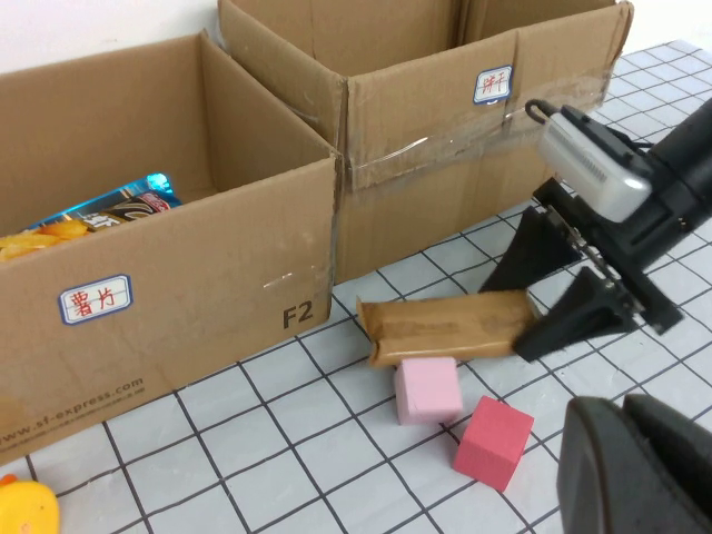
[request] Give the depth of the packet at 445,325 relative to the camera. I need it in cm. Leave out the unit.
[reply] 46.0
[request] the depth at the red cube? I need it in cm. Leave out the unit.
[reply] 40.2
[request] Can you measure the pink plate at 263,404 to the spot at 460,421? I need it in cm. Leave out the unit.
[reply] pink plate not found
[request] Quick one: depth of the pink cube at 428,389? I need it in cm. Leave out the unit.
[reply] 43.4
